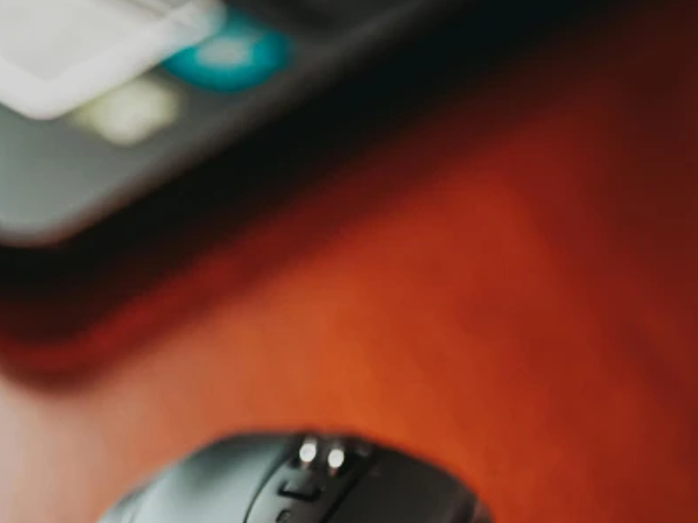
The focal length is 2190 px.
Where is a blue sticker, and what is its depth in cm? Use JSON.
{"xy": [231, 57], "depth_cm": 50.6}
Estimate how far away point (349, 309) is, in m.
0.487
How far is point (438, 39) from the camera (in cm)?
53.1
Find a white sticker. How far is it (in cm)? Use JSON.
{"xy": [131, 111], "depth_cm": 48.9}
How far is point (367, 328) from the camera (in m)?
0.483
